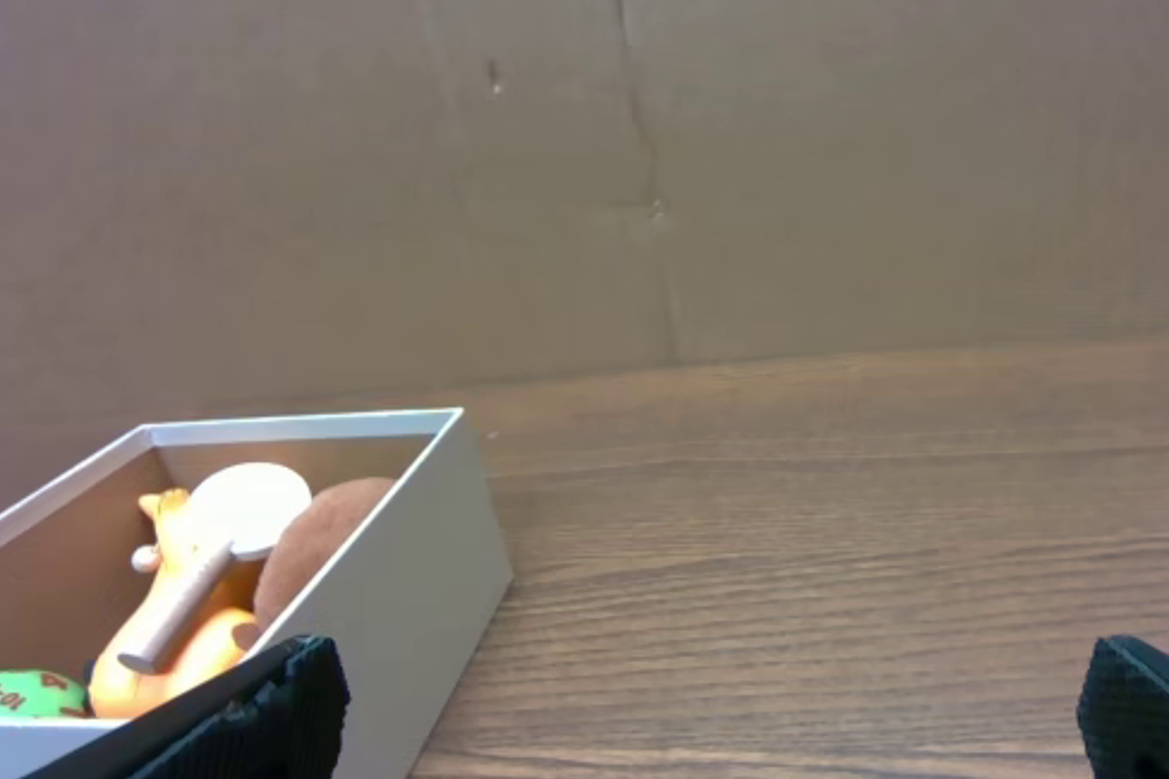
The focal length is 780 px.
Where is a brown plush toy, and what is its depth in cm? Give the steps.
Position in the image: (312, 540)
Opposite edges: (254, 603), (364, 479)
Size in pixels = √((364 - 254)² + (603 - 479)²) = 166 px
Real size ≈ 6.6 cm
Distance = focal length · real size / size in pixels = 780 · 6.6 / 166 = 31.0 cm
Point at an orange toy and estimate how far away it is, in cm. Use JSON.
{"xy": [216, 638], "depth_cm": 31.9}
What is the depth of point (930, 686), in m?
0.318
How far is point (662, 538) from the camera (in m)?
0.434
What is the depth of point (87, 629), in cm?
36.7
